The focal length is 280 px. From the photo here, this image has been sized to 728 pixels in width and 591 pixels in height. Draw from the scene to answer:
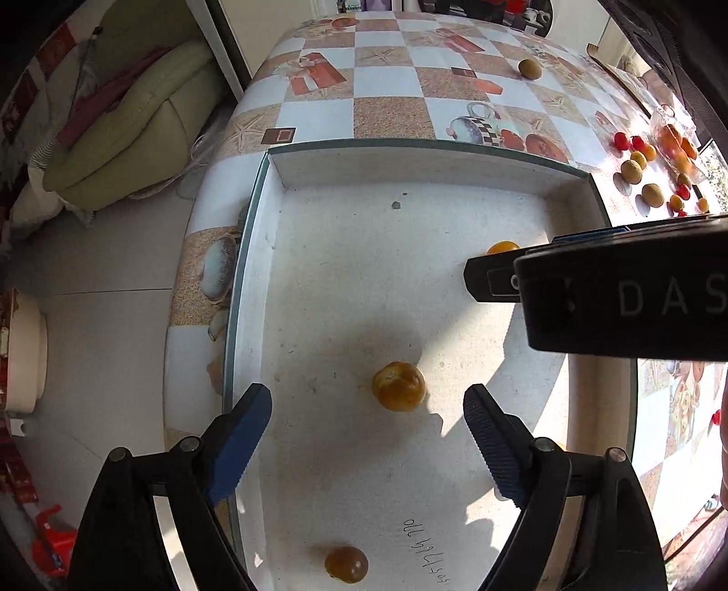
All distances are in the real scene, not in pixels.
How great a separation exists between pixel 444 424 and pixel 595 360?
0.11m

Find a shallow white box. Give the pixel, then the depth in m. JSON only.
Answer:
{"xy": [410, 159], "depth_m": 0.146}

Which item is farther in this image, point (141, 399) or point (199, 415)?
point (141, 399)

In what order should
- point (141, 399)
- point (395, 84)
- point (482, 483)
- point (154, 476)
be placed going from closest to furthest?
1. point (154, 476)
2. point (482, 483)
3. point (395, 84)
4. point (141, 399)

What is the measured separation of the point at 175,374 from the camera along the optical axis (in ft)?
0.47

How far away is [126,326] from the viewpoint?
0.77 meters

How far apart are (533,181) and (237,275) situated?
185mm

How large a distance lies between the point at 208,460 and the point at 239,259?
0.298 feet

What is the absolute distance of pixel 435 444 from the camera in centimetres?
12.6

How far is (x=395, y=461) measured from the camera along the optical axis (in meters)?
0.13

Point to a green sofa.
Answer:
(137, 118)

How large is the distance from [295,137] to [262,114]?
54mm

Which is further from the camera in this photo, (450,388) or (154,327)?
(154,327)

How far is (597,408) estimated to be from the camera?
0.399ft

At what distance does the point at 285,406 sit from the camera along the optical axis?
5.37 inches

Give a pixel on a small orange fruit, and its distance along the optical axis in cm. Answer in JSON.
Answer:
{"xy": [399, 387], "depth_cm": 11.5}

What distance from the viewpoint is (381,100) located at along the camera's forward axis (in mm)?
191

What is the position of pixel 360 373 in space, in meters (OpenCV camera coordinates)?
(-0.003, 0.032, 0.138)

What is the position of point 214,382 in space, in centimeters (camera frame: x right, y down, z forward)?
(-8.7, 4.1, 14.1)

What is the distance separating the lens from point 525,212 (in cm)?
15.5
